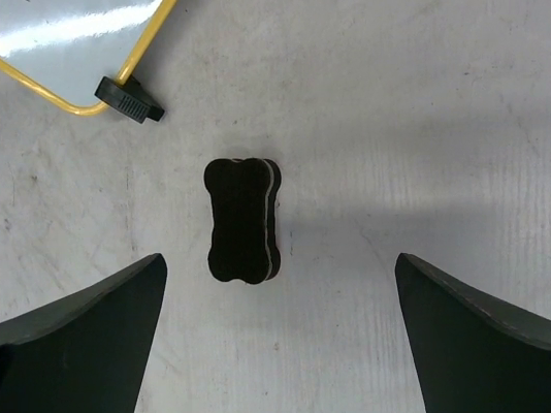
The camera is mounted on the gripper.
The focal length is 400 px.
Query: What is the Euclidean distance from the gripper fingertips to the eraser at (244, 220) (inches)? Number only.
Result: 3.2
